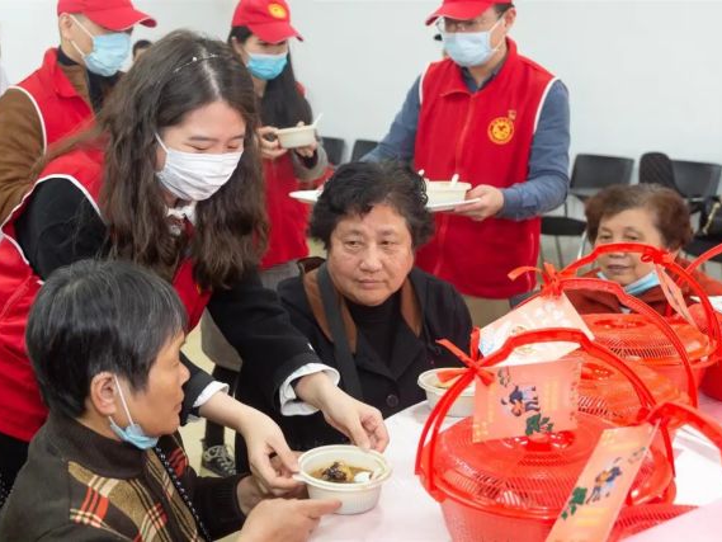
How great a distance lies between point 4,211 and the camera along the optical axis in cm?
211

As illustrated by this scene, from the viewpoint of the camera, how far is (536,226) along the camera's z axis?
9.05 ft

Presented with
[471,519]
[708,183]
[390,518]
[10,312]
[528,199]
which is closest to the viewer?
[471,519]

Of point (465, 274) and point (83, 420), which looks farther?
point (465, 274)

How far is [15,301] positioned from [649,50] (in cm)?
514

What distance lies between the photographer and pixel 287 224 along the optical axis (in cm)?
277

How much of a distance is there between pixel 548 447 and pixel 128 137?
88cm

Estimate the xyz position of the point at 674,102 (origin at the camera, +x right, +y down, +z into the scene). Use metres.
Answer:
(2.14, -1.15, 5.62)

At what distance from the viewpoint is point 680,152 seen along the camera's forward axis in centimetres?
569

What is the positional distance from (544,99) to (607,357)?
171 centimetres

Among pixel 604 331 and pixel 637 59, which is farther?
pixel 637 59

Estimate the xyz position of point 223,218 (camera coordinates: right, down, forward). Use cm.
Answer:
(-27, -10, 164)

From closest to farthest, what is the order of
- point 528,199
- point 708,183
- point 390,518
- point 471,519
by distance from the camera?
point 471,519 < point 390,518 < point 528,199 < point 708,183

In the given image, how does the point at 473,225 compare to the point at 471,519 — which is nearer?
the point at 471,519

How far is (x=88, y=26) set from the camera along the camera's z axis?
7.73 ft

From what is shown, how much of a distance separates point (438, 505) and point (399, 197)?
947 mm

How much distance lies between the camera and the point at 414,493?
1.31 meters

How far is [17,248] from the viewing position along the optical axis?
149 centimetres

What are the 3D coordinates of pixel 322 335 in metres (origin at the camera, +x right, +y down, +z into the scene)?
(-0.09, 0.16, 1.98)

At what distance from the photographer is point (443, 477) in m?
1.05

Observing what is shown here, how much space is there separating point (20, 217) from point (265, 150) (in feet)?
3.92

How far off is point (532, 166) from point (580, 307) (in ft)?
1.64

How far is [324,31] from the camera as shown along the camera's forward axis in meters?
7.41
